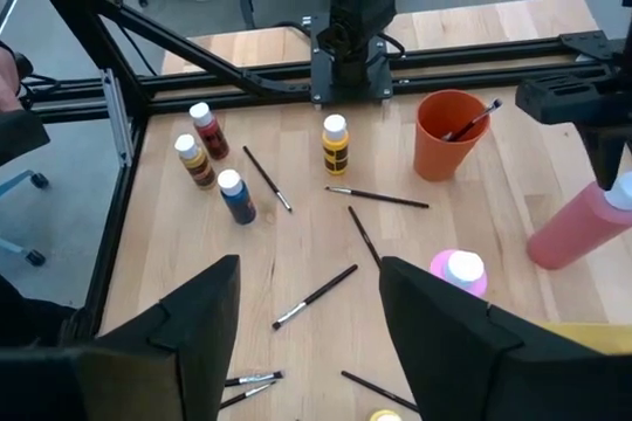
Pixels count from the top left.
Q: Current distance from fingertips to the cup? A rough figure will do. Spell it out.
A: four hundred forty-two millimetres
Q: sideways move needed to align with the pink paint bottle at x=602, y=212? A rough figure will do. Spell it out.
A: two hundred eighty-one millimetres right
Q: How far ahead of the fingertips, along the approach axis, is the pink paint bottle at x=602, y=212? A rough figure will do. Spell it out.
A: two hundred twenty-two millimetres
